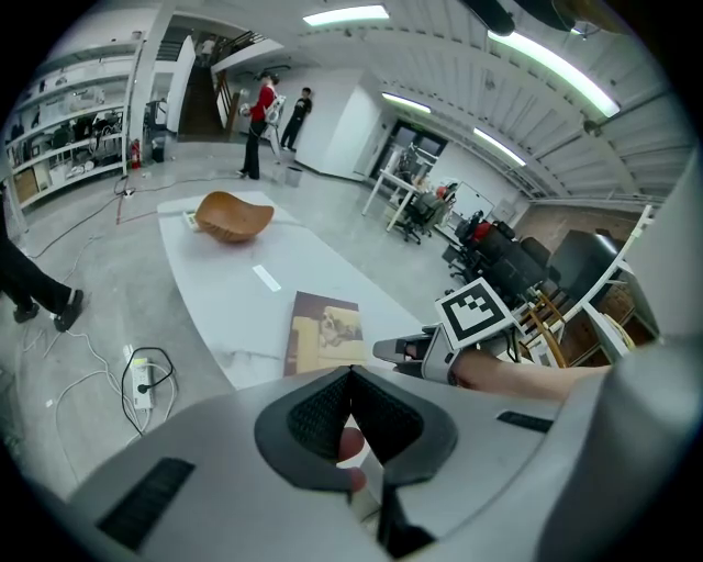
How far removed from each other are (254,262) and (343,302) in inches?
10.67

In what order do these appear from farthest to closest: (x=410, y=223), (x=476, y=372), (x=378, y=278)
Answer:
(x=410, y=223) → (x=378, y=278) → (x=476, y=372)

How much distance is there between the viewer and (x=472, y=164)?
339.3 cm

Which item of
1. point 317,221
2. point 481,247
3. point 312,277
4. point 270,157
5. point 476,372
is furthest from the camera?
point 270,157

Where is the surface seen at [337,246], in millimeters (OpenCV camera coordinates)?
(-123, -360, 1563)

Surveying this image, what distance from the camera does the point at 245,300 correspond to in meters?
0.340

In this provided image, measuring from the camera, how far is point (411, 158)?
2.156 m

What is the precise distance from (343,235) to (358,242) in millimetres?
185

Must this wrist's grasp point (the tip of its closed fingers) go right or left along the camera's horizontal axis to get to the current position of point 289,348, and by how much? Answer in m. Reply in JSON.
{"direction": "left", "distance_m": 0.120}

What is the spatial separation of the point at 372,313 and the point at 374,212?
2882 mm

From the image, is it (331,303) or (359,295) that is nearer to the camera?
(331,303)

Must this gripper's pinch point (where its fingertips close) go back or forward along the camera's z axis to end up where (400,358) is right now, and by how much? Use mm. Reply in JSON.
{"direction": "forward", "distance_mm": 79}

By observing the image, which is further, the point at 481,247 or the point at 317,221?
the point at 481,247

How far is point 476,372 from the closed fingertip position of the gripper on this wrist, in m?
0.125

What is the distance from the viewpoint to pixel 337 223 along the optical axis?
1943 mm

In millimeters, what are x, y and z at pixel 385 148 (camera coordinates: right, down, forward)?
(1126, -4455, 4526)

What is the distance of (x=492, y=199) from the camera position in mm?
3517

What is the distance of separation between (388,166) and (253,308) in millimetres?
2601

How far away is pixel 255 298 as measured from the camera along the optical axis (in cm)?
35.6

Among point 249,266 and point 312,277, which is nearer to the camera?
point 249,266

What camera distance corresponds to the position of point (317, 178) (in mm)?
3329

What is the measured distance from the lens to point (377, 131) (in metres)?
3.790

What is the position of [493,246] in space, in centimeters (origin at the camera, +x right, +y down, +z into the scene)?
(220.6, -58.1, 207.3)

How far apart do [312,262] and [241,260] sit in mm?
215

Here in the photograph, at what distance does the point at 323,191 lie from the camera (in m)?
2.710

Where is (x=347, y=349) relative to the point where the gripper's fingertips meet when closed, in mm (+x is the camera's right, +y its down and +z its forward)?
(-14, 83, 221)

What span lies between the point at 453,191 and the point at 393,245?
52.96 inches
